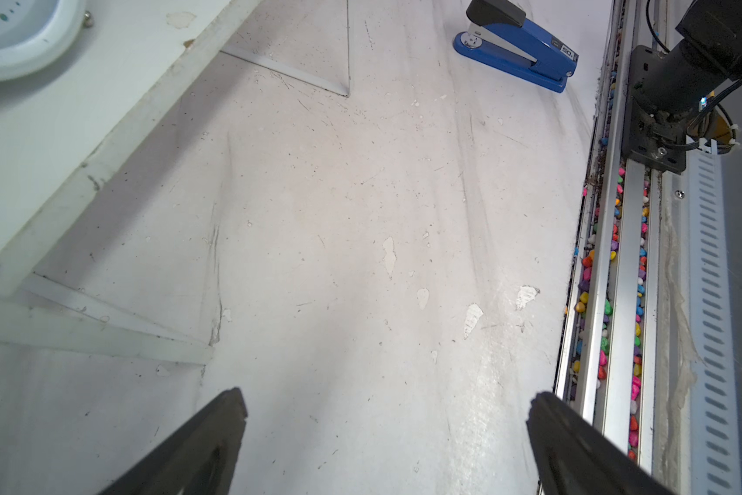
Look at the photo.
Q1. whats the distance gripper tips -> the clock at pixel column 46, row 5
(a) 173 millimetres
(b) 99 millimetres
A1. a

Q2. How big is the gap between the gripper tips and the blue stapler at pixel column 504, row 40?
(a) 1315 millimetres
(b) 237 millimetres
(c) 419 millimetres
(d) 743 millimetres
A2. c

